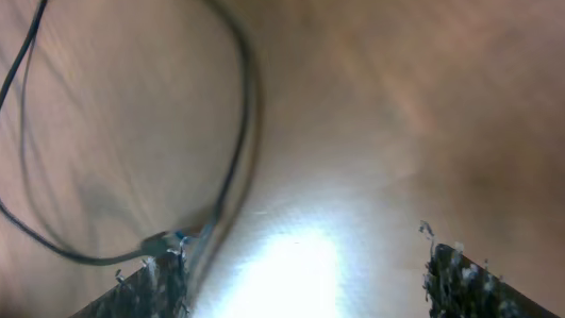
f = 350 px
Comparing how far the spot at pixel (230, 272) and the spot at pixel (109, 113) are from the camera, the farther is the spot at pixel (109, 113).
The distance from the camera to the spot at pixel (426, 258) is 18.4 cm.
Of the spot at pixel (403, 271) and the spot at pixel (128, 126), the one in front from the camera's view is the spot at pixel (403, 271).
When the spot at pixel (276, 256) and the spot at pixel (104, 4) are compared by distance to the camera, the closer is the spot at pixel (276, 256).
Between the spot at pixel (128, 126) and the spot at pixel (426, 258), the distance is 23.5 cm.
The estimated distance from the spot at pixel (109, 113) to the spot at pixel (276, 256) is 18.3 cm.
The spot at pixel (230, 272) and the spot at pixel (104, 4) are 24.8 cm apart.
